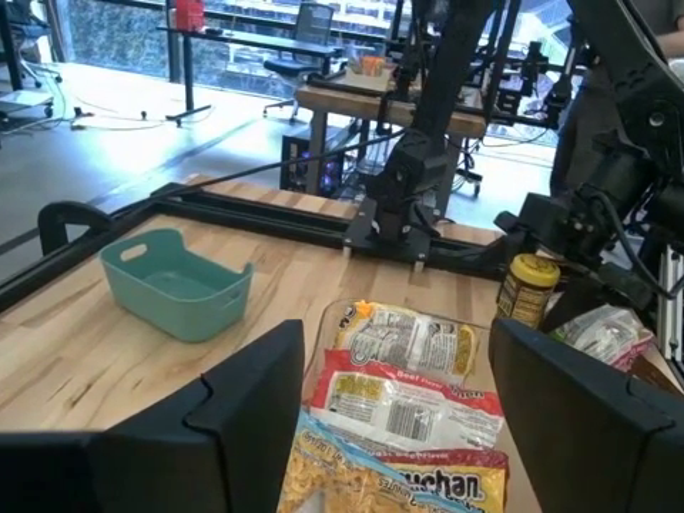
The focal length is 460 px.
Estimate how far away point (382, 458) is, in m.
0.284
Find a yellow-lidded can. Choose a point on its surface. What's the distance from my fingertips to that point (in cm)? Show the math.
Where the fingertips would meet: at (404, 341), depth ≈ 11.0 cm
Yellow-lidded can: at (535, 272), depth ≈ 48.1 cm
Forward = object depth − fingertip depth = 48.1 − 11.0 = 37.1 cm
Right of the fingertips ≈ 17.0 cm
Down from the fingertips ≈ -0.7 cm
Straight-line distance = √(forward² + right² + down²) = √(37.1² + 17.0² + (-0.7)²) = 40.8 cm
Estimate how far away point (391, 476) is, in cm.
22.8
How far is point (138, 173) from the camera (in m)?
3.104
